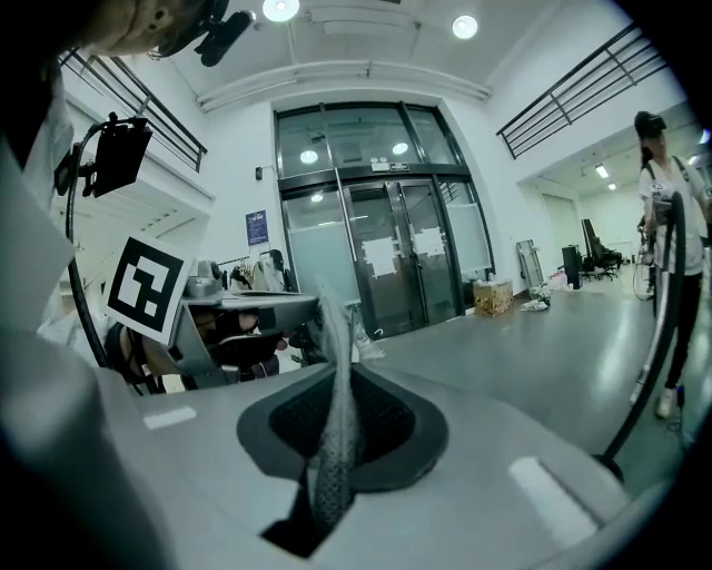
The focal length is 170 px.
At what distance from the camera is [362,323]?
99.63 inches

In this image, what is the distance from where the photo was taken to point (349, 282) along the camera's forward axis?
254.7 centimetres

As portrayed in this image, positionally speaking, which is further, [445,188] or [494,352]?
[445,188]

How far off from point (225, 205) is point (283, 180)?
3.157 ft

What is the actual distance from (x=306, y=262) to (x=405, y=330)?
1.90m

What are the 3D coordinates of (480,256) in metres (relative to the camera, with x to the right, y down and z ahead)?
(2.406, -0.422, 2.779)

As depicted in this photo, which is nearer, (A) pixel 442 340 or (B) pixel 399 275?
(A) pixel 442 340

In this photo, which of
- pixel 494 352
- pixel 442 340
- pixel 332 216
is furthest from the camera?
pixel 332 216

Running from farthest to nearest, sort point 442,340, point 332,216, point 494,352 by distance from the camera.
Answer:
1. point 332,216
2. point 442,340
3. point 494,352

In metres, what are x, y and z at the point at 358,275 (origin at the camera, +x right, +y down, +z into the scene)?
(0.055, -0.045, 2.511)

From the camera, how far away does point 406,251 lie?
2.59 metres

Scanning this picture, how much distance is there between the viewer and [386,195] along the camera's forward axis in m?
2.58

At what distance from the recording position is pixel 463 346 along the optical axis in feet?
5.64

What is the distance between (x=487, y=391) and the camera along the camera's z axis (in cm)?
96.2

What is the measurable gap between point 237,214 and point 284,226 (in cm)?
71.0

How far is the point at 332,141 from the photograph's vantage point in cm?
256.1

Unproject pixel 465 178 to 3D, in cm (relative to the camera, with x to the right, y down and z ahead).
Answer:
(227.1, -205.3, 277.6)

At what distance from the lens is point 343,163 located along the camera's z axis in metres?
2.58

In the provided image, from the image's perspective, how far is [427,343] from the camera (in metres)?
2.06

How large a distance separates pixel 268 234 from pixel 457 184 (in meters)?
3.55

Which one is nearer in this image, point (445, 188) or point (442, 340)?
point (442, 340)

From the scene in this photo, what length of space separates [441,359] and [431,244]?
5.922 feet

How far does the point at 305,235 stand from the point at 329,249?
445 mm
